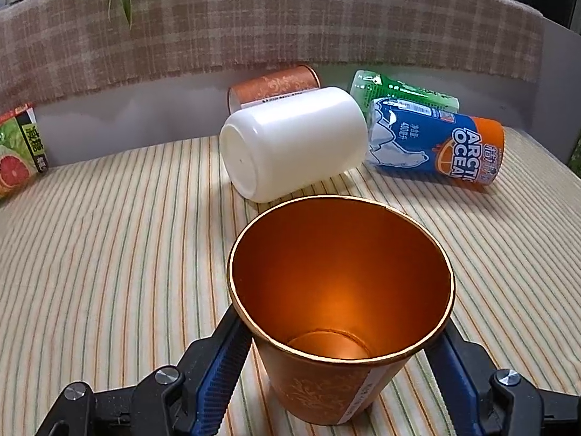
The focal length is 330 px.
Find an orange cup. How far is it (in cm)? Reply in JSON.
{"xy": [340, 288], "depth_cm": 15.0}
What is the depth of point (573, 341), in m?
0.176
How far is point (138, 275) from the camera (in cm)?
18.4
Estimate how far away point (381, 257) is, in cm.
13.4
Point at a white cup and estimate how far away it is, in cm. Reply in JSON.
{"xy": [278, 147], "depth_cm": 20.8}
